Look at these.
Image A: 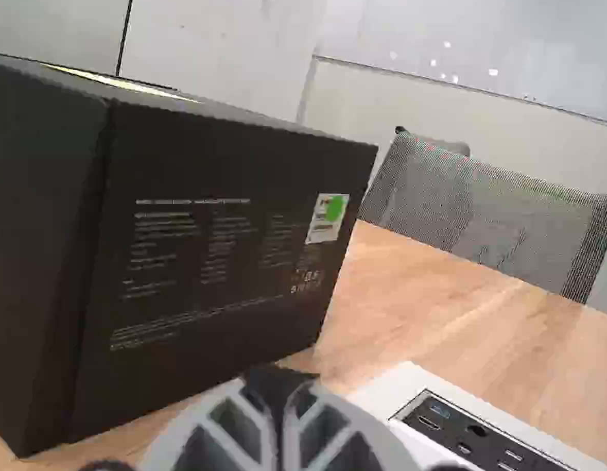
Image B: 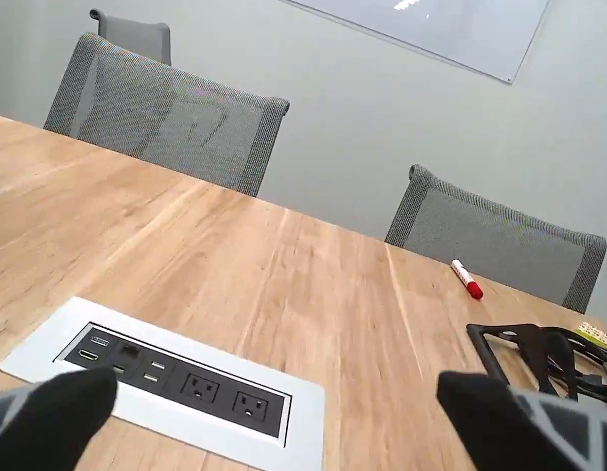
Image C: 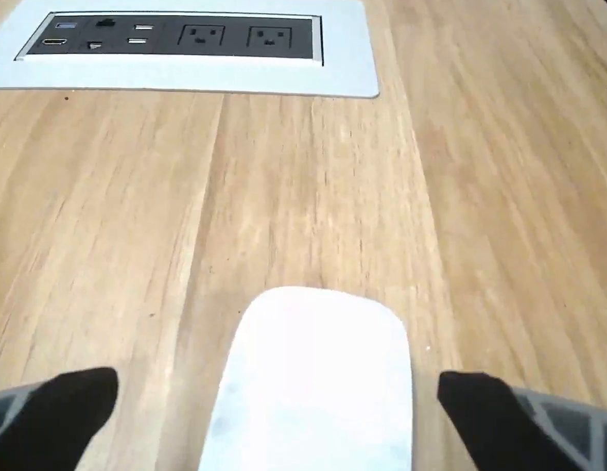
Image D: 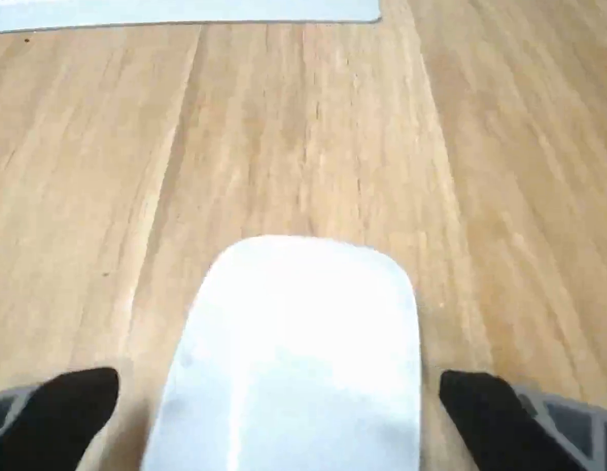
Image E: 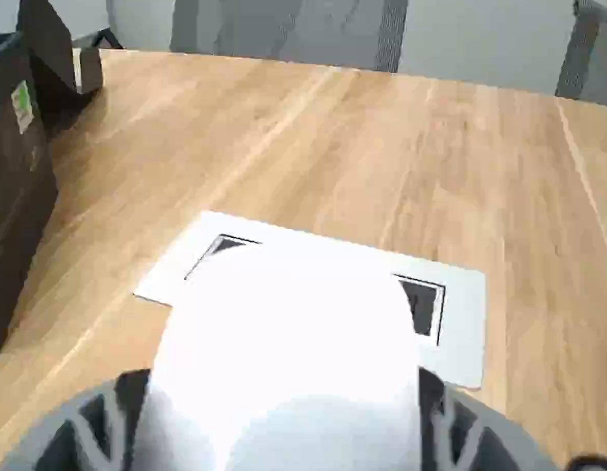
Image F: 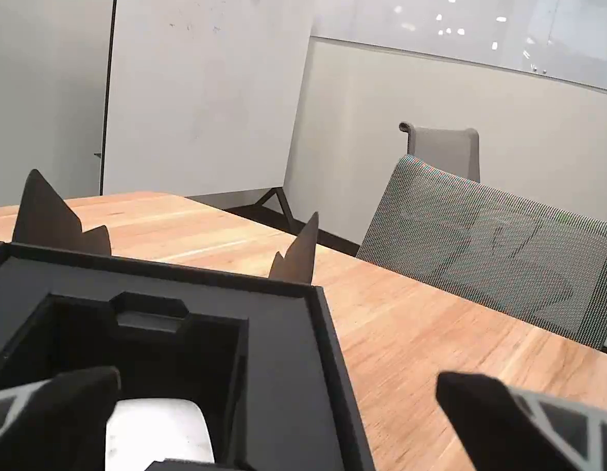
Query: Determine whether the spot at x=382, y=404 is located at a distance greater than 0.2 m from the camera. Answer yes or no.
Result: Yes.
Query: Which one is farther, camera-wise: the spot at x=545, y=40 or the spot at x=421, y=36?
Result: The spot at x=421, y=36.
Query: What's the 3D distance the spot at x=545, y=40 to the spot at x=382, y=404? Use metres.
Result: 2.25 m.
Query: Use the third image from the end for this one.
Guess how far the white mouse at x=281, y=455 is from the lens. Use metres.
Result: 0.10 m.
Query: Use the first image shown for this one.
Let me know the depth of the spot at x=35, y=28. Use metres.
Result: 1.88 m.
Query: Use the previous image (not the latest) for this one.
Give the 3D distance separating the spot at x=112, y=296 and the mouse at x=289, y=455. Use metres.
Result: 0.30 m.
